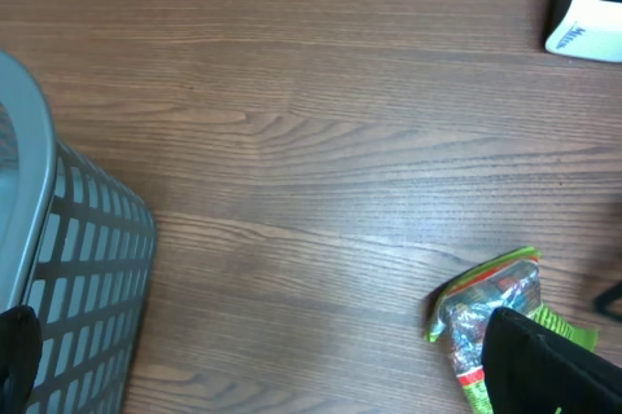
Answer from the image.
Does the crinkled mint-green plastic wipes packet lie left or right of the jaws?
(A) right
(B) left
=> (A)
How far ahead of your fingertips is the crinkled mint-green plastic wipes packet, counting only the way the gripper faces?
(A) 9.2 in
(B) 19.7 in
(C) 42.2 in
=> (A)
